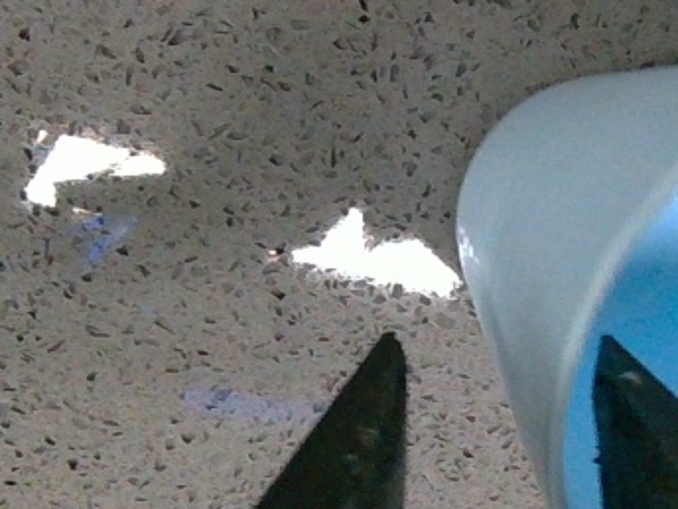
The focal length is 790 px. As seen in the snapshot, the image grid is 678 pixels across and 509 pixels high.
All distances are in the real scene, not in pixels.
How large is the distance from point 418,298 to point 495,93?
4.5 centimetres

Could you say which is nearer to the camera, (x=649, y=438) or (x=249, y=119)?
(x=649, y=438)

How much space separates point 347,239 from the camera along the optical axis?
16.0cm

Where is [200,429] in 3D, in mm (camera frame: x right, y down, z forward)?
(-28, 36, 169)

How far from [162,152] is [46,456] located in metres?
0.067

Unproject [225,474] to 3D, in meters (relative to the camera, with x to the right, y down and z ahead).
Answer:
(-0.024, 0.047, 0.173)

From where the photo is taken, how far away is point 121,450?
0.168m

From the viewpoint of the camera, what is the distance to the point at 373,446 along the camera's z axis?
7.8 cm

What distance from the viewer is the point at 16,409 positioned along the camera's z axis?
16.3 cm

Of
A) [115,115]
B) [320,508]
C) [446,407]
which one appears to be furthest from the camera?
[446,407]

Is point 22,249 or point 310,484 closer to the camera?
point 310,484

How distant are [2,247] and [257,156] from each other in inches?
1.96

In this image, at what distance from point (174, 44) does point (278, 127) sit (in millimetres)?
24

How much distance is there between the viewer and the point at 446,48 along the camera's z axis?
0.150 m

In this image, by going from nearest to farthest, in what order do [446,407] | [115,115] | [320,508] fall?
[320,508] < [115,115] < [446,407]

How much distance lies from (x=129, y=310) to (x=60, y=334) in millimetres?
14

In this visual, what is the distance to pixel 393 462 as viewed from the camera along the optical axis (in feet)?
0.276

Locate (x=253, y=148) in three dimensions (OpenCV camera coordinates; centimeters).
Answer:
(-1.6, -2.0, 15.2)

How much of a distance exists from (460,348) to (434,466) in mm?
29

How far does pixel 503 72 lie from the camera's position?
0.500 feet

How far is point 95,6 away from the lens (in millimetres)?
141

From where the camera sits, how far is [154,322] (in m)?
0.161
